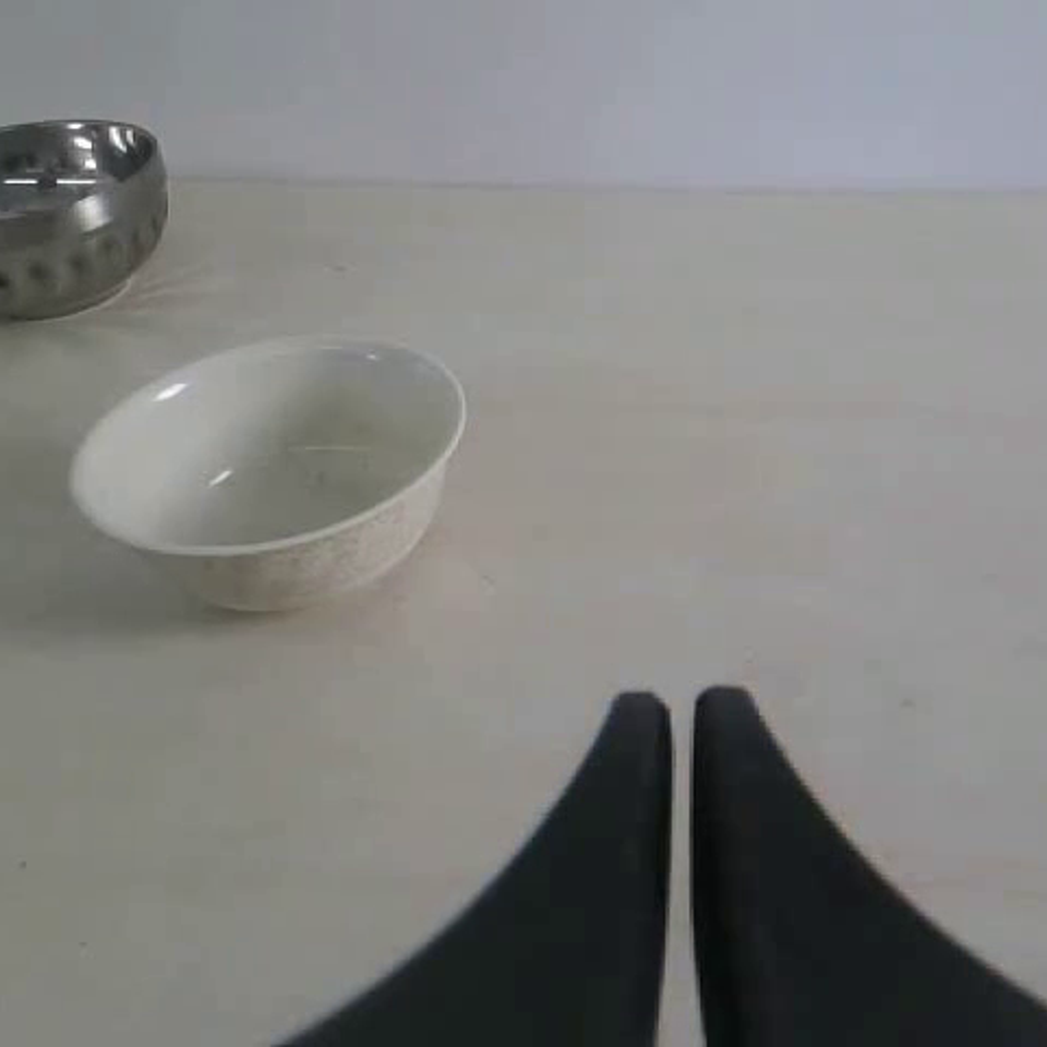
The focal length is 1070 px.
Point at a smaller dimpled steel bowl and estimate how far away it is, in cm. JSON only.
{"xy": [73, 214], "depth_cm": 51.0}
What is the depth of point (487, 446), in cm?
44.6
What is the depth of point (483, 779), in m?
0.308
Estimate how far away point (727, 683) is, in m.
0.336
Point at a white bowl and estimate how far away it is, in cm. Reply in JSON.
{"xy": [271, 467], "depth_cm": 43.3}
